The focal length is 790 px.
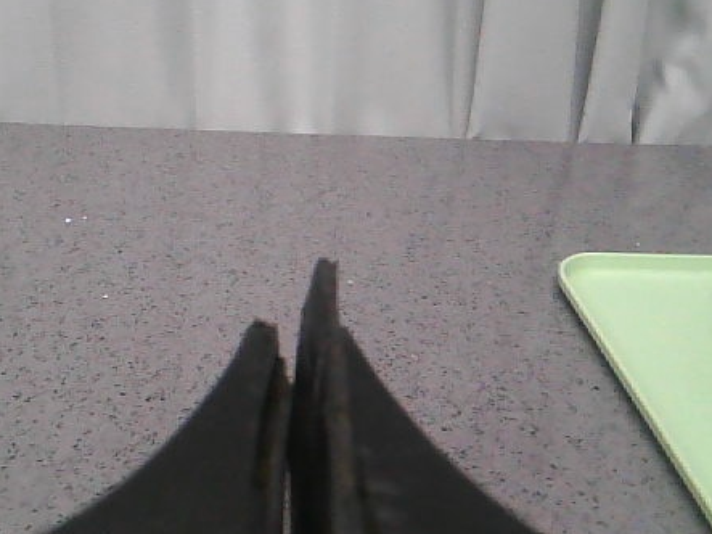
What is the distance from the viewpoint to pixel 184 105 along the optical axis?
713 millimetres

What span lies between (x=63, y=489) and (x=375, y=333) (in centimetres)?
19.4

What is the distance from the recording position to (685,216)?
2.162ft

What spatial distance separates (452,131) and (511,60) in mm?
86

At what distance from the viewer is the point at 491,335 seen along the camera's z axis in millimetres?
484

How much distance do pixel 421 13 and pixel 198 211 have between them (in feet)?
0.915

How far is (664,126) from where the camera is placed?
78.8 centimetres

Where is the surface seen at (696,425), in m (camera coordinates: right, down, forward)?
(0.174, 0.080, 0.429)

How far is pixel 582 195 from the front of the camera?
0.675 m

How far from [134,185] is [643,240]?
1.297 ft

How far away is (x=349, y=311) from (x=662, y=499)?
196 mm

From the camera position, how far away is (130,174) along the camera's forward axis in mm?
631

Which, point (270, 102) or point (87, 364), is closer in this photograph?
point (87, 364)

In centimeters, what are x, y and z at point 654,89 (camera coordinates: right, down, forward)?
(28.9, -17.3, 77.6)

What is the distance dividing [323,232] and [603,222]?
0.736 feet

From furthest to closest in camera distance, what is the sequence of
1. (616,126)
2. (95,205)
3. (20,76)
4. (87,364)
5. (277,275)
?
(616,126) > (20,76) > (95,205) > (277,275) > (87,364)

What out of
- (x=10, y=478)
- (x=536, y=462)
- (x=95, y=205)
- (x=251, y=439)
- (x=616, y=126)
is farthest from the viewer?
(x=616, y=126)

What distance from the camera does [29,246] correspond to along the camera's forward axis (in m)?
0.520

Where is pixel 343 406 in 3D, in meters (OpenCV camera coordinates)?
(-0.002, 0.016, 0.094)

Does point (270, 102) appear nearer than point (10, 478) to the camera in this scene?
No

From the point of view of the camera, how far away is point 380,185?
65.8 centimetres

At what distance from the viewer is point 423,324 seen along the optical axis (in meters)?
0.487

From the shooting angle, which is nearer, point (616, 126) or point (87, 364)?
point (87, 364)
